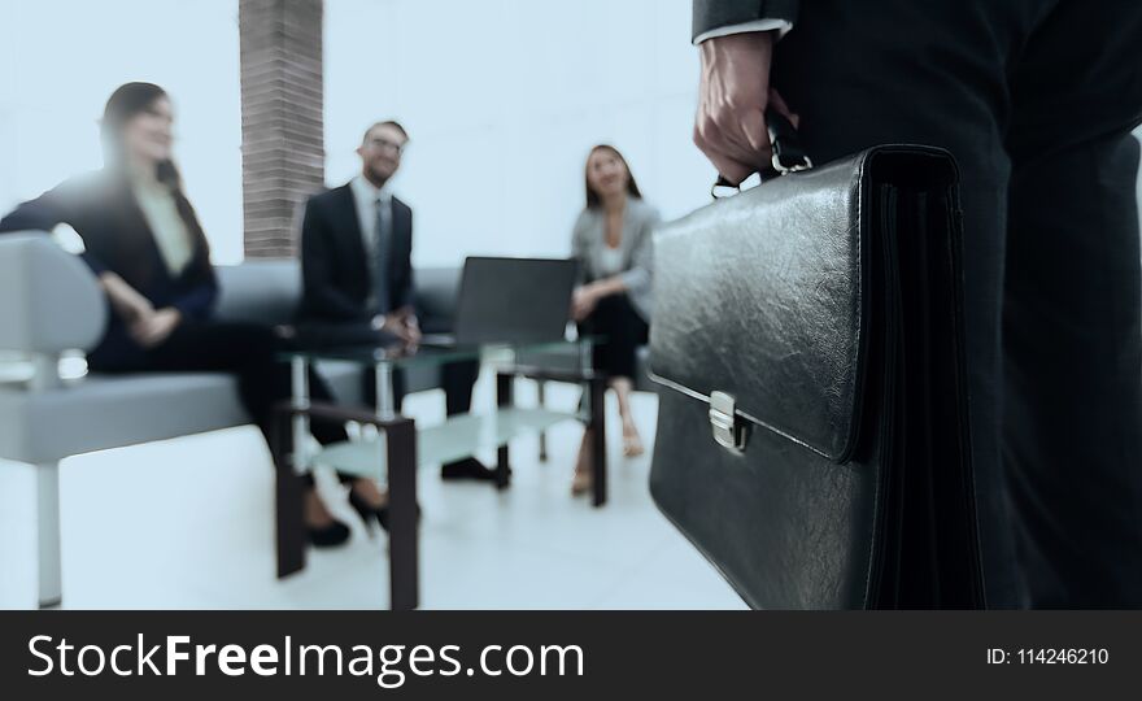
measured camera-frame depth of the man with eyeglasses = 2.14m.
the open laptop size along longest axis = 0.38m.
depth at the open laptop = 1.81m.
